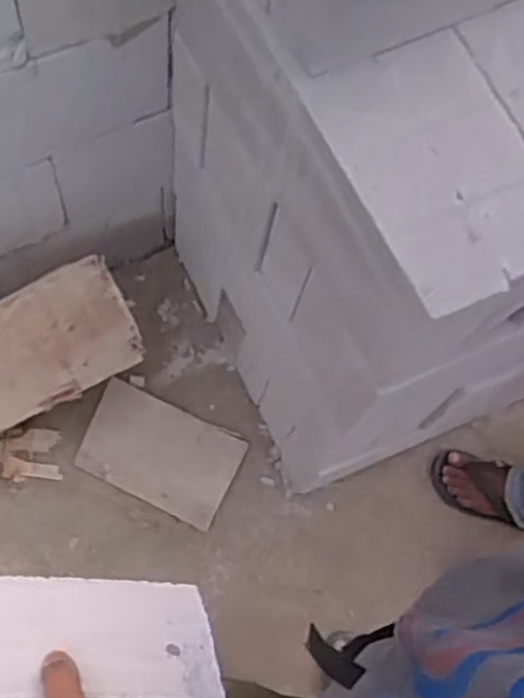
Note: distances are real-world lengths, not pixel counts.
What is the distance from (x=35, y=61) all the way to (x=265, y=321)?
532 millimetres

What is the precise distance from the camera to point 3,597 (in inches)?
19.20

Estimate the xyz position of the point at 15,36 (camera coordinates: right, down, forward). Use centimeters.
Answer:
(-32.9, -40.8, 106.9)

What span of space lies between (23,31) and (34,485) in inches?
33.16

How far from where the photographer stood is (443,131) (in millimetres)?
893

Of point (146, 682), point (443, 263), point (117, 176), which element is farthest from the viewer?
point (117, 176)

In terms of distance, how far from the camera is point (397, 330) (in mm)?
928

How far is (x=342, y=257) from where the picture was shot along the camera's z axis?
3.090 ft

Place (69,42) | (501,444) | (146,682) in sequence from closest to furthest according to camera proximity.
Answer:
(146,682) → (69,42) → (501,444)

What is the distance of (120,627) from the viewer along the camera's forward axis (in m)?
0.505

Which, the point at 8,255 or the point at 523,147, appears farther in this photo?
the point at 8,255

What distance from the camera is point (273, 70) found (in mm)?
946

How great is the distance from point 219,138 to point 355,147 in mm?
433

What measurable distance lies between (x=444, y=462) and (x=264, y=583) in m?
0.448

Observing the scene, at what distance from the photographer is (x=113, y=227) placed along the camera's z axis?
1578mm

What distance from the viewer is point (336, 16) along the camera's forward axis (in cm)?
86.3

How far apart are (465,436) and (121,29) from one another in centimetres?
102.7

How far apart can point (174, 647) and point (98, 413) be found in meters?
1.117

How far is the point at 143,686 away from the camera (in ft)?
1.545

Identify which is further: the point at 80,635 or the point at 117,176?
the point at 117,176

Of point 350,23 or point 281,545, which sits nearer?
point 350,23

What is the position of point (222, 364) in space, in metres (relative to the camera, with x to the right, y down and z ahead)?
(-0.087, 0.039, 1.672)

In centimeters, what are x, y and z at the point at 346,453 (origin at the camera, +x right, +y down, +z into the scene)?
(13.3, 17.6, 129.7)
